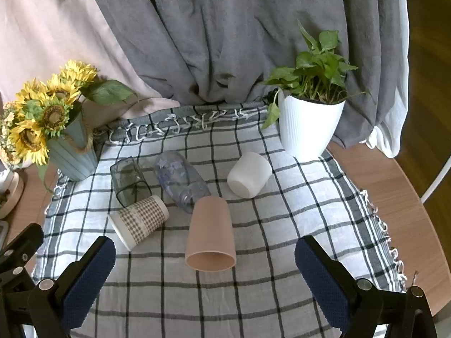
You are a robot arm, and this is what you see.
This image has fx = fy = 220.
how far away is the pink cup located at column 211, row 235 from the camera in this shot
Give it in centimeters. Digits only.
29.8
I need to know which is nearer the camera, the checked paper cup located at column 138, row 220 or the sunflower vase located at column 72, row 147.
checked paper cup
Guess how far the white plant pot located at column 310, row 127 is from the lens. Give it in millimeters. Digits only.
377
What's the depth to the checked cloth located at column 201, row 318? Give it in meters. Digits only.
0.274
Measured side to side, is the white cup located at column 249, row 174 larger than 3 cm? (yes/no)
yes
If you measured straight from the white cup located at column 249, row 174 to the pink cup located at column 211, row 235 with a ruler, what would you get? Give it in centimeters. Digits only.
13.2
